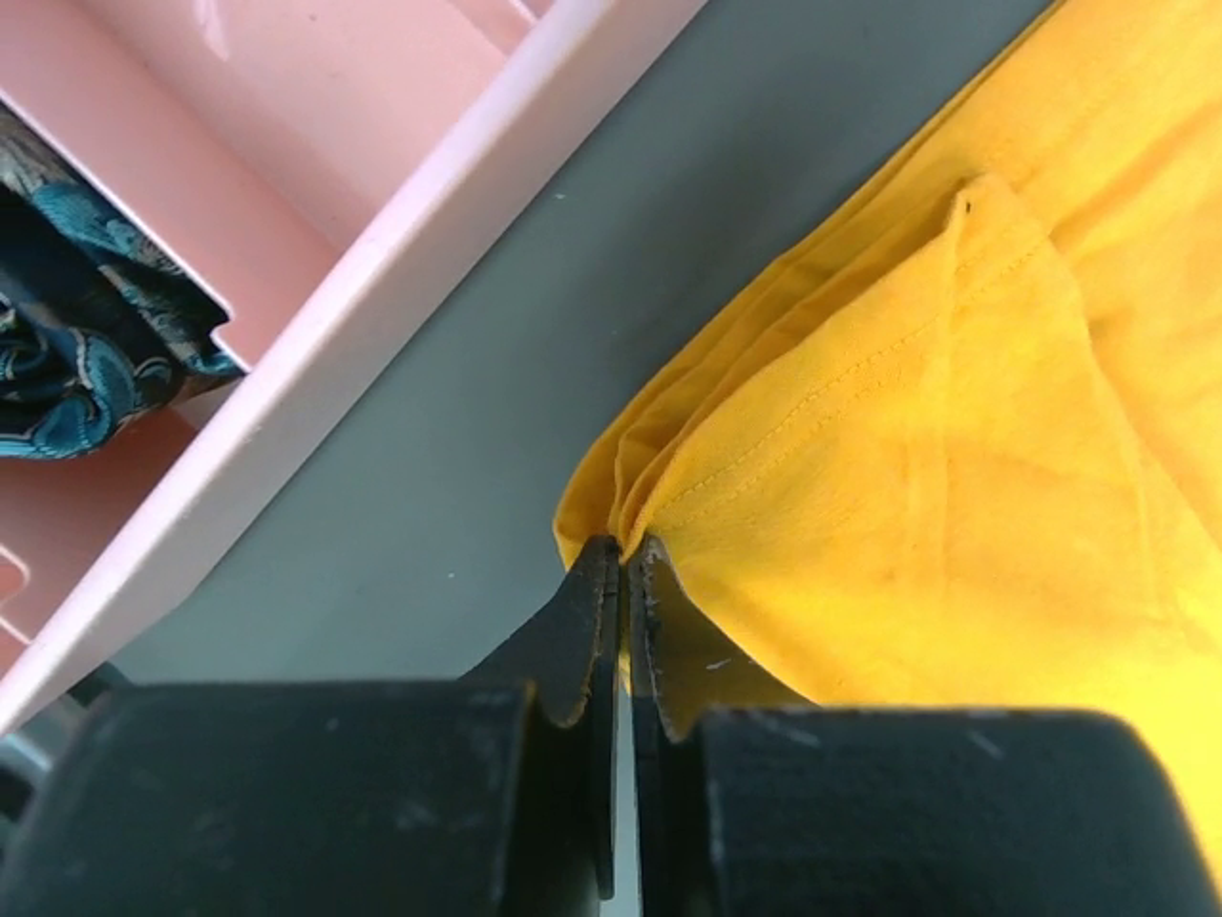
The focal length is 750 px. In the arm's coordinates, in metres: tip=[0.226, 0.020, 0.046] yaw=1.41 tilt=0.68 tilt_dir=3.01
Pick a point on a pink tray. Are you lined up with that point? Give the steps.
Pink tray: at (325, 153)
Where the gripper would land, going straight down: (628, 527)
Error right in the picture ≈ -0.069 m
Error up in the picture ≈ 0.084 m
Picture right, in the arm's axes = (cos(yaw), sin(yaw)) = (cos(1.41), sin(1.41)) = (0.160, 0.987)
Picture up, in the arm's axes = (-sin(yaw), cos(yaw)) = (-0.987, 0.160)
Move = error right × picture right + error up × picture up = -0.069 × (0.160, 0.987) + 0.084 × (-0.987, 0.160) = (-0.094, -0.055) m
Goal = tip + move = (0.226, 0.020) + (-0.094, -0.055) = (0.132, -0.035) m
Distance to move = √((-0.094)² + (-0.055)²) = 0.109 m
Lined up (within 0.02 m)? 0.109 ≥ 0.02, so no
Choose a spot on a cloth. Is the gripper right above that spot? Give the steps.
Cloth: at (927, 469)
Where the gripper would land, going straight down: (628, 527)
Error right in the picture ≈ 0.067 m
Error up in the picture ≈ 0.013 m
Picture right, in the arm's axes = (cos(yaw), sin(yaw)) = (cos(1.41), sin(1.41)) = (0.160, 0.987)
Picture up, in the arm's axes = (-sin(yaw), cos(yaw)) = (-0.987, 0.160)
Move = error right × picture right + error up × picture up = 0.067 × (0.160, 0.987) + 0.013 × (-0.987, 0.160) = (-0.002, 0.068) m
Goal = tip + move = (0.226, 0.020) + (-0.002, 0.068) = (0.224, 0.088) m
Distance to move = √((-0.002)² + 0.068²) = 0.068 m
Lined up (within 0.02 m)? 0.068 ≥ 0.02, so no
